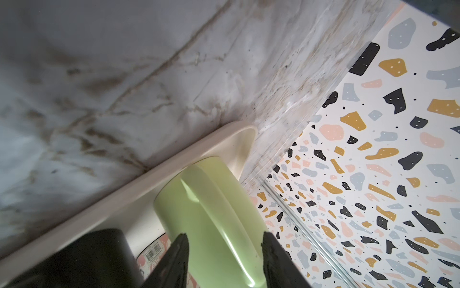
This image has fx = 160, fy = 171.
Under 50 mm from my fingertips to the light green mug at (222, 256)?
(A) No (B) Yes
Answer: B
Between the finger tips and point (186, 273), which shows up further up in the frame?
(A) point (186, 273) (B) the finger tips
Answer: B
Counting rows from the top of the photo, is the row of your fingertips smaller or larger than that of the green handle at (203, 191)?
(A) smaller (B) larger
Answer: B
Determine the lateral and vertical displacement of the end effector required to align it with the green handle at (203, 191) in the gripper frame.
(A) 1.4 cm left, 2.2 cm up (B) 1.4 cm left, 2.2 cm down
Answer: A
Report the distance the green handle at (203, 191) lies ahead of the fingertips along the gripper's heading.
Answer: 1.8 cm
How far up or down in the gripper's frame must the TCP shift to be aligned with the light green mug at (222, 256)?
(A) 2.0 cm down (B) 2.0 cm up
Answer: A
